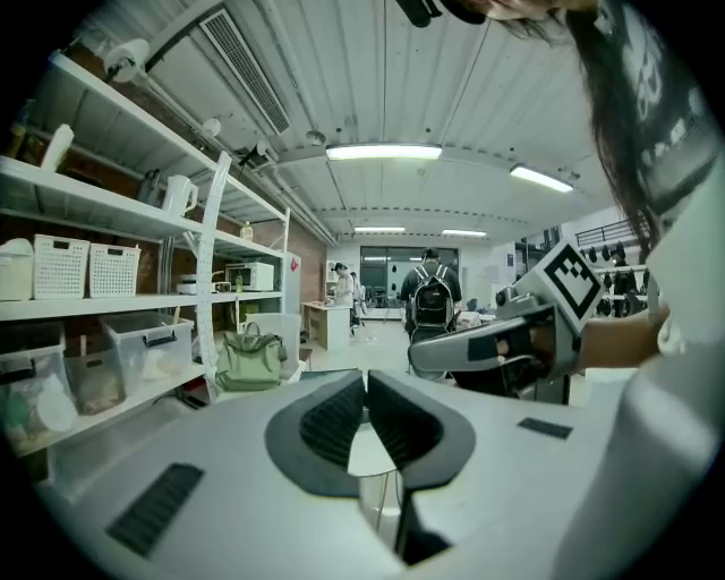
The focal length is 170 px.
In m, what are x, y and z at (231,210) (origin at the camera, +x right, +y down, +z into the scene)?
(-1.320, -0.772, 1.385)

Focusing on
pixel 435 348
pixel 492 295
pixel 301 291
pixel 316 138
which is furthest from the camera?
pixel 492 295

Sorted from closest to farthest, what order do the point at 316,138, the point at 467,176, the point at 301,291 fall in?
the point at 316,138
the point at 467,176
the point at 301,291

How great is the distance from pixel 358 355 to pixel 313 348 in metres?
0.798

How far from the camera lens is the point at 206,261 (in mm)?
808

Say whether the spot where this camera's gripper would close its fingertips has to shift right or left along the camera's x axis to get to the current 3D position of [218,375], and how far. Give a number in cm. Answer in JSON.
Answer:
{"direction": "left", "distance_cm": 87.4}

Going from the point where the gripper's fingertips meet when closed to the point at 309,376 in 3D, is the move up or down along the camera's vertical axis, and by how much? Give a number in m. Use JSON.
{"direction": "down", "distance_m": 0.305}

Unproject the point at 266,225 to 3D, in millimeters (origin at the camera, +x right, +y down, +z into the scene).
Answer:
(-1453, -920, 2308)

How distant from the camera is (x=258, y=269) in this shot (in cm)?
137.1

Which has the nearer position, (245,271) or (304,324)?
(245,271)

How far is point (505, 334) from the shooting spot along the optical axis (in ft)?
0.346

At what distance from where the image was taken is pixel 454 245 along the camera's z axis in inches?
175.51

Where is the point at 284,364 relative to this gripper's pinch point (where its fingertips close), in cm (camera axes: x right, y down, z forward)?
(-53.9, 48.0, 93.7)

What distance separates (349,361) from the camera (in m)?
2.326

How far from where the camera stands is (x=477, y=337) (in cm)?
11.5

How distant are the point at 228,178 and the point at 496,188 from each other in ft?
12.002

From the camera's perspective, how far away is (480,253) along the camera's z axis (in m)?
4.416

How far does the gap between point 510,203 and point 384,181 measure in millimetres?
2614

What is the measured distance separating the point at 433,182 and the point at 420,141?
0.989 metres

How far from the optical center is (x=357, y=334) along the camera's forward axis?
365.2 cm

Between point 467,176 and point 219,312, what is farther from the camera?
point 467,176

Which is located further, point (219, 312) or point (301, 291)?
point (301, 291)

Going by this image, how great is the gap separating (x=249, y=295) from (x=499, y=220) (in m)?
5.012

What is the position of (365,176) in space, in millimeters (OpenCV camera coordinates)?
(44, -1763, 2438)

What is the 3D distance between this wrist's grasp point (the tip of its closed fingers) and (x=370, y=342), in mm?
3213

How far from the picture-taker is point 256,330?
3.607 ft

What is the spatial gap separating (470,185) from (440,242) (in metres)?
2.229
